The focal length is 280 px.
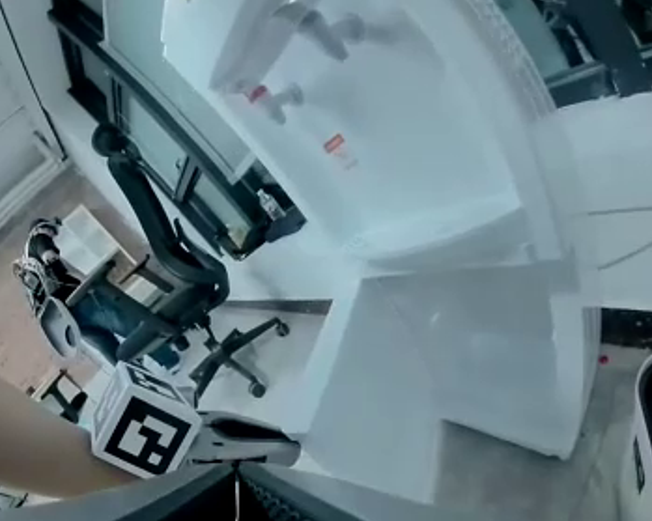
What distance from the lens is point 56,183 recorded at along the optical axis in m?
2.429

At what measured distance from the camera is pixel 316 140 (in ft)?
1.186

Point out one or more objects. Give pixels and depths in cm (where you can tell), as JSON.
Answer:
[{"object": "open door", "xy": [389, 374]}, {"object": "dispenser", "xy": [389, 94], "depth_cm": 27.4}]

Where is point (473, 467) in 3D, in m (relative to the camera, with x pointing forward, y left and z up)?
(0.454, -0.314, -0.372)

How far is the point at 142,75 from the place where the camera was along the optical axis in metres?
1.392

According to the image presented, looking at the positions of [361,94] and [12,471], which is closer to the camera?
[12,471]

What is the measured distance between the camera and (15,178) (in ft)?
6.673

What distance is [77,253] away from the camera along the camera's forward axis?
7.869 feet

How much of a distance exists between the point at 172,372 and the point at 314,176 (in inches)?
77.09

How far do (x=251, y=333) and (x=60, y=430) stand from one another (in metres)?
1.256

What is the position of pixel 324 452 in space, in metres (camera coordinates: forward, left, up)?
(0.262, -0.009, -0.203)

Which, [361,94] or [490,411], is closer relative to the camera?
[361,94]

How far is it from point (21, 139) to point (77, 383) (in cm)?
293.2

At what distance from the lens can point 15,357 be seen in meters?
1.760

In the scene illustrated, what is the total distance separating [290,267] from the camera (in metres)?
1.296

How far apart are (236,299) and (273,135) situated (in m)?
1.954

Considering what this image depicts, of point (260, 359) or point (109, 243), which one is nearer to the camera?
point (260, 359)

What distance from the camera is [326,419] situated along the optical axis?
281mm
